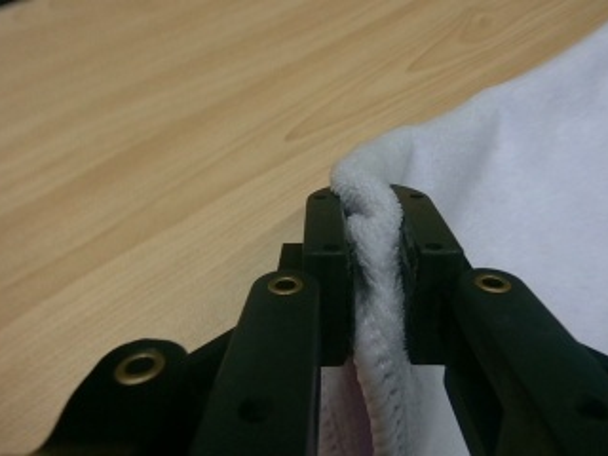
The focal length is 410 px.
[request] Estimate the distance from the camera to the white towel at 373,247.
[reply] around 9.4 centimeters
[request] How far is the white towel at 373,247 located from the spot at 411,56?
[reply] around 16.0 centimeters
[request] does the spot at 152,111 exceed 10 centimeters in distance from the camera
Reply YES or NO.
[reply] YES
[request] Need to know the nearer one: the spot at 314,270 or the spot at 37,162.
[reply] the spot at 314,270
